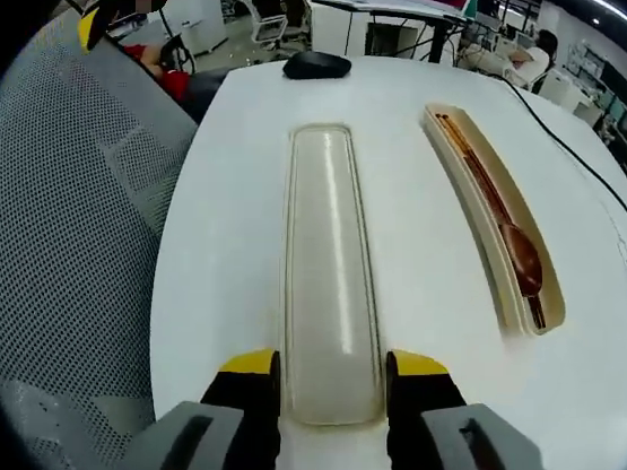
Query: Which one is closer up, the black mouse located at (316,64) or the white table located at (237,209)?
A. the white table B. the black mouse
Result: A.
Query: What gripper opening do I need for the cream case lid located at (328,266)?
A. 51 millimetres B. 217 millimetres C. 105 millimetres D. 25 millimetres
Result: A.
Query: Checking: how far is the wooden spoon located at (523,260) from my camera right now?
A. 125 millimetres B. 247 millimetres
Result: A.
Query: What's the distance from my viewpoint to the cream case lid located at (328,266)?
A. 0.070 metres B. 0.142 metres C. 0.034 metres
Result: B.
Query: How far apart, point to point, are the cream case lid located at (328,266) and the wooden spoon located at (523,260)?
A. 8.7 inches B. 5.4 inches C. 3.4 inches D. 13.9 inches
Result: B.
